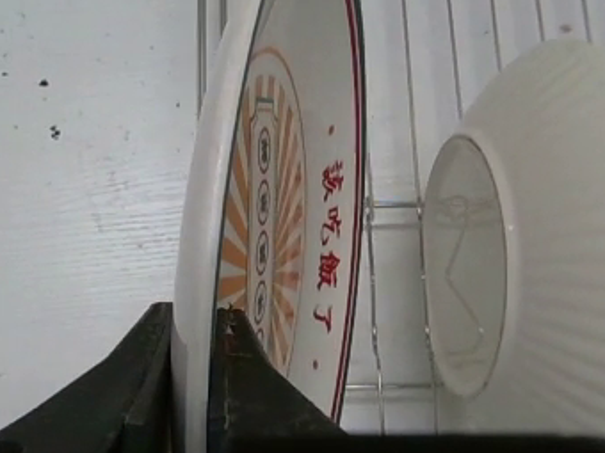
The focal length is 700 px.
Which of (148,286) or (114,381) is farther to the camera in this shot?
(148,286)

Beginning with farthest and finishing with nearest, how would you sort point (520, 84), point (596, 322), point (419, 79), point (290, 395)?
1. point (419, 79)
2. point (520, 84)
3. point (596, 322)
4. point (290, 395)

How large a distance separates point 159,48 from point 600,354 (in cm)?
34.2

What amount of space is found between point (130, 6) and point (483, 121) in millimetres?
276

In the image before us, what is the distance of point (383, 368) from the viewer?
0.437 meters

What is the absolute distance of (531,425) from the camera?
0.924 feet

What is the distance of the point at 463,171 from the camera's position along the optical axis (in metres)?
0.335

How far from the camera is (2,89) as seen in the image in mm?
456

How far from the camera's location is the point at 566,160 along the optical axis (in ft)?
0.910

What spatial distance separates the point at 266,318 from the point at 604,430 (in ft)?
0.441

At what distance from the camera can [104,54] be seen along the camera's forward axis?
1.541 feet

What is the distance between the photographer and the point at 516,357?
0.942 ft

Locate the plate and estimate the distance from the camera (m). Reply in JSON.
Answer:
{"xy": [282, 192], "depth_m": 0.205}

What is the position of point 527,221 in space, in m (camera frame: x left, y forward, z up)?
(-0.088, 0.286, 0.002)

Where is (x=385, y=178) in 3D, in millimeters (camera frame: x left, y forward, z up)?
(-53, 468, 31)

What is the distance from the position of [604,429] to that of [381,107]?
277mm

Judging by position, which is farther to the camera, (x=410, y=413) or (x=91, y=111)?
(x=91, y=111)

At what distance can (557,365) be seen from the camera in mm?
270
